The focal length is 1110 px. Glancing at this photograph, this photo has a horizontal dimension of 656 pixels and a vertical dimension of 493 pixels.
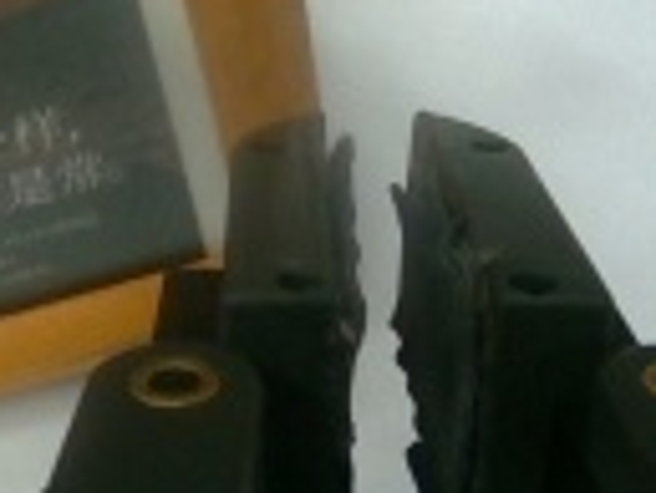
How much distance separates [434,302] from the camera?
93 millimetres

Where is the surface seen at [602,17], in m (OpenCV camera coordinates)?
(0.054, -0.046, 0.221)

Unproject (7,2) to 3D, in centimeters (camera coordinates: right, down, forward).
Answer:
(-4.0, -3.0, 13.2)

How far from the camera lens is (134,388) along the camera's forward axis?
0.239 ft

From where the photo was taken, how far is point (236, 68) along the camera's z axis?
13.5cm

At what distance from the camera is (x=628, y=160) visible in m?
0.206

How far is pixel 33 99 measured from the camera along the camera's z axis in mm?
143

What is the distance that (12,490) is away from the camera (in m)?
0.175

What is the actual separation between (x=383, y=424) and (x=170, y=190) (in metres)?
0.053

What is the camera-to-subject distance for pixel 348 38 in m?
0.216

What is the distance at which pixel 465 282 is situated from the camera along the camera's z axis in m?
0.085

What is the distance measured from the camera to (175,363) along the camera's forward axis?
75 mm

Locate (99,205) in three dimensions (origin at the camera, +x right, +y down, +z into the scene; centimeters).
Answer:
(-3.3, -0.6, 15.8)
